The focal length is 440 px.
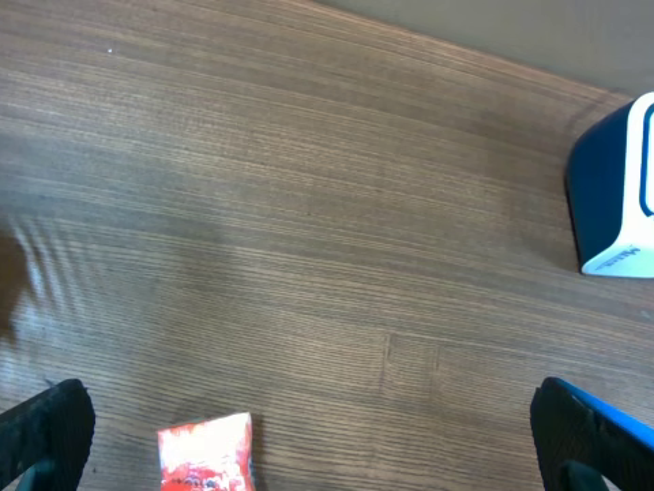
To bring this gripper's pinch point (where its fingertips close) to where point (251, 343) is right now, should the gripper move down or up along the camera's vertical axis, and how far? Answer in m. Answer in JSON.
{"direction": "down", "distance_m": 0.031}

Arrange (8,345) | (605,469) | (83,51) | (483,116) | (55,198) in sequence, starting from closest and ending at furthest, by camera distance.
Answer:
(605,469)
(8,345)
(55,198)
(83,51)
(483,116)

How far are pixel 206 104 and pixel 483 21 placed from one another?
25.6cm

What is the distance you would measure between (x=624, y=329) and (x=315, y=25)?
36.3 centimetres

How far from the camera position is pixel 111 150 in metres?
0.32

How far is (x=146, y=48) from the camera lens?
0.35m

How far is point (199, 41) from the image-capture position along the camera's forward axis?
1.199 feet

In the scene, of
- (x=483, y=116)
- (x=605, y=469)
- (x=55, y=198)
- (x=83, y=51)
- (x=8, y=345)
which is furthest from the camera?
(x=483, y=116)

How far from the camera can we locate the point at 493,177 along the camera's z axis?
378mm

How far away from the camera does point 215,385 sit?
11.02 inches

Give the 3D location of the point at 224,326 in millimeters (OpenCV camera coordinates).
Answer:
(-69, 54, 293)

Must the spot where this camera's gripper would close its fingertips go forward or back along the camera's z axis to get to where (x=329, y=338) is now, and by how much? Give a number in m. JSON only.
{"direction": "forward", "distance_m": 0.209}

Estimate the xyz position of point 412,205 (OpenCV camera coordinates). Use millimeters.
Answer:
(67, -32, 353)

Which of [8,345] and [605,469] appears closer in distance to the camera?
[605,469]

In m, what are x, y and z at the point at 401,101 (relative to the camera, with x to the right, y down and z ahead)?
(0.064, -0.125, 0.385)

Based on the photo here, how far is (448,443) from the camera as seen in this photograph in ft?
0.97

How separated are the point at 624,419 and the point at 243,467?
0.21 meters

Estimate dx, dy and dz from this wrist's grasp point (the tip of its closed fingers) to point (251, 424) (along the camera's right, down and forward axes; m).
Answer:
(-0.044, 0.079, 0.181)

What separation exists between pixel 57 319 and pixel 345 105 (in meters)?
0.27

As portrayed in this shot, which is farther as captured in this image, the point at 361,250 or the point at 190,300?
the point at 361,250

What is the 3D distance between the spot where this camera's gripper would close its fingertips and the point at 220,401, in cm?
20.4

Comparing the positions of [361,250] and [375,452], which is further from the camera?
[361,250]

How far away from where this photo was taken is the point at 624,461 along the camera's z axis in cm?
6.9

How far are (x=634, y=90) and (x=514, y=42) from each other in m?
0.14

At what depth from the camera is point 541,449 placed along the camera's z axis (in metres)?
0.09

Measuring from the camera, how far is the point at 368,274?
326mm

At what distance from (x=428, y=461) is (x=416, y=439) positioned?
0.01 m
